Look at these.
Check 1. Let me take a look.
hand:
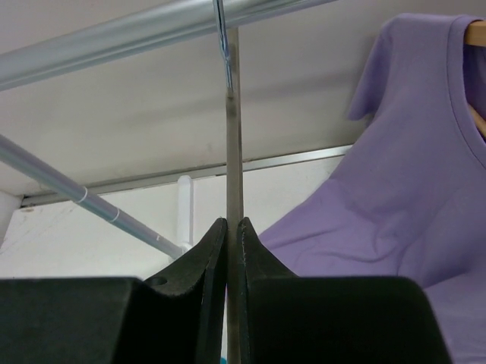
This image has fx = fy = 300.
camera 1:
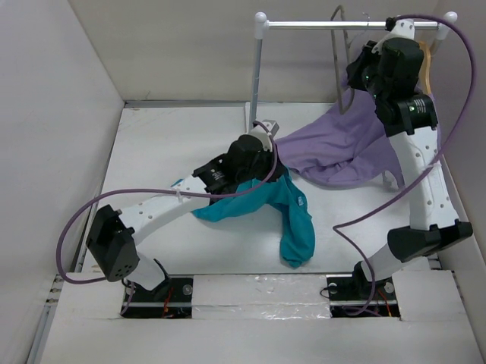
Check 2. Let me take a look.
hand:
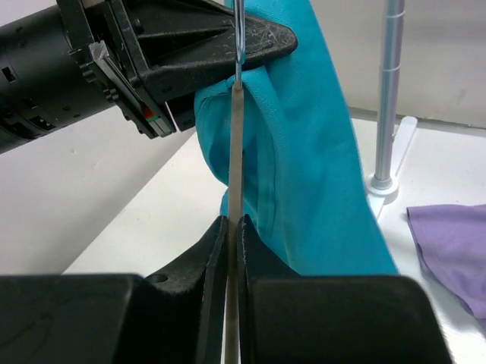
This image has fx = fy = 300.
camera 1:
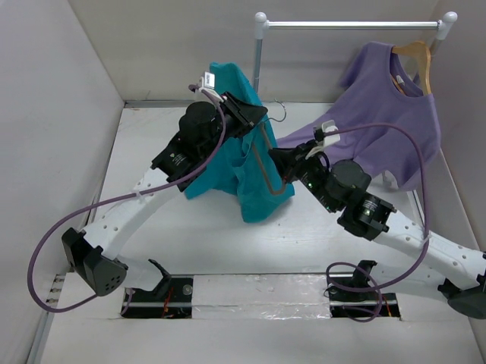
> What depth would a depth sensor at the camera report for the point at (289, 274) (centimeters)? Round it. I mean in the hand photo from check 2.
8
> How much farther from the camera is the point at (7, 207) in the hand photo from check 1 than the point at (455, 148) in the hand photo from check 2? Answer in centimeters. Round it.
28
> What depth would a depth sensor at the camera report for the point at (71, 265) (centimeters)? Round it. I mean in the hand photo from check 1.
70
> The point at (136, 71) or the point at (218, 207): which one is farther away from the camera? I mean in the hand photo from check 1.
point at (218, 207)
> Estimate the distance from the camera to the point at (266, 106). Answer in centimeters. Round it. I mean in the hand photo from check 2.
16
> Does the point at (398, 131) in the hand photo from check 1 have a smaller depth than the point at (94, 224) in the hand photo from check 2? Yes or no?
Yes
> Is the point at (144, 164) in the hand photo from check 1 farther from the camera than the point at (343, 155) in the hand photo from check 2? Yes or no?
Yes
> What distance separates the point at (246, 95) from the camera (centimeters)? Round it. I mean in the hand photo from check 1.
55
